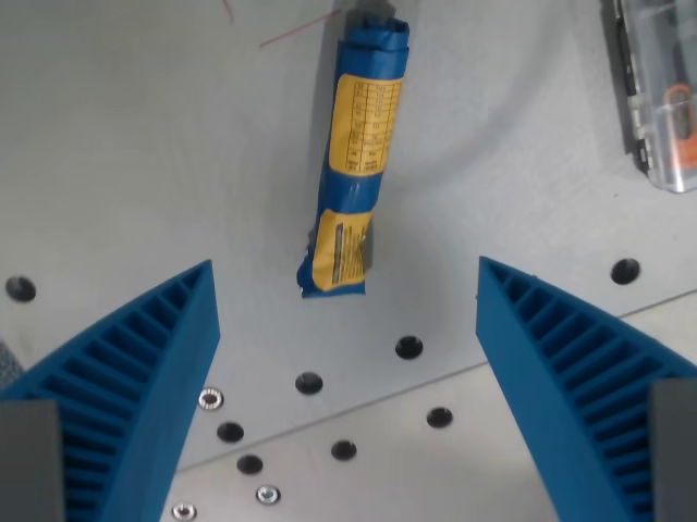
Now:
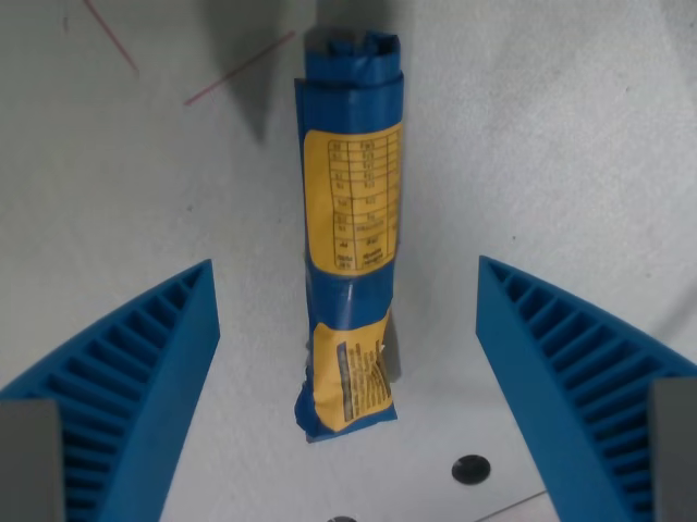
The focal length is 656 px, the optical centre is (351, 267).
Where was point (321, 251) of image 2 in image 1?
[337, 157]
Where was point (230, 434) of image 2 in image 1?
[242, 294]
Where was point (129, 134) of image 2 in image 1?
[217, 60]
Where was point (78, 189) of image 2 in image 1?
[174, 93]
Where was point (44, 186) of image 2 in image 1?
[150, 87]
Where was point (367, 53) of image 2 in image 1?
[390, 29]
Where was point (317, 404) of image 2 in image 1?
[314, 269]
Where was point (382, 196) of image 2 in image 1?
[384, 124]
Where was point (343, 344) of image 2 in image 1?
[341, 224]
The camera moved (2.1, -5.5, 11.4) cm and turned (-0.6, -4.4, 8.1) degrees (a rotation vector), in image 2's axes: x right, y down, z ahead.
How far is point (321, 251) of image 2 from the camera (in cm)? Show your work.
Match in image 1: (337, 157)
Lens distortion: small
Without the rotation = (337, 157) rotated by (0.6, 4.4, -8.1) degrees = (371, 149)
Parallax in y = 149 - 251 = -102 px
Pixels from centre = 149 - 267 = -118 px
Depth = (focal length * move down - pixels from centre * move ahead) / parallax = (656 * (-5.5) - (-118) * 11.4) / (-102) = (-3608 - (-1345.2)) / (-102) = -2262.8 / (-102) = 22.2 cm
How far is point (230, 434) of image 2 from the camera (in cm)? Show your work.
Match in image 1: (242, 294)
Lens distortion: small
Without the rotation = (242, 294) rotated by (0.6, 4.4, -8.1) degrees = (297, 298)
Parallax in y = 298 - 434 = -136 px
Pixels from centre = 298 - 267 = 31 px
Depth = (focal length * move down - pixels from centre * move ahead) / parallax = (656 * (-5.5) - 31 * 11.4) / (-136) = (-3608 - 353.4) / (-136) = -3961.4 / (-136) = 29.1 cm
